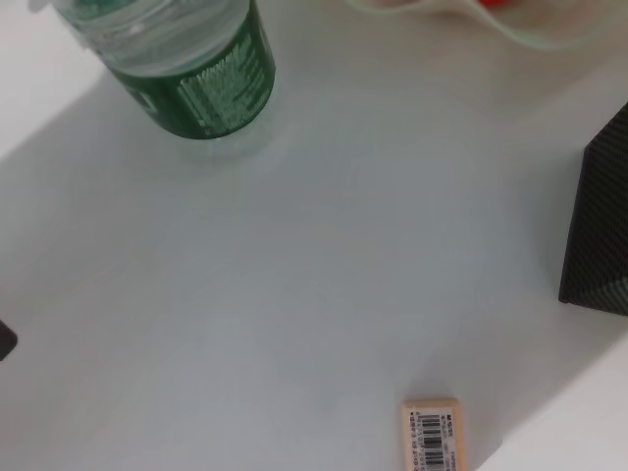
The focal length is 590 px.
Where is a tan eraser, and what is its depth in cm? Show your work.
Location: (433, 436)
Edges: (402, 438), (462, 434)
Span in pixels = sqrt((462 - 402)^2 + (438 - 434)^2) = 60 px
Physical span ≈ 2.2 cm
Distance from the camera = focal length * physical span / span in pixels = 590 * 2.2 / 60 = 21.6 cm
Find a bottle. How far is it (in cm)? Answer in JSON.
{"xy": [192, 59], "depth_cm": 19.4}
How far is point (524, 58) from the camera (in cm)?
27.7
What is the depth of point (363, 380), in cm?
24.5
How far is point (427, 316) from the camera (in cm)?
24.9
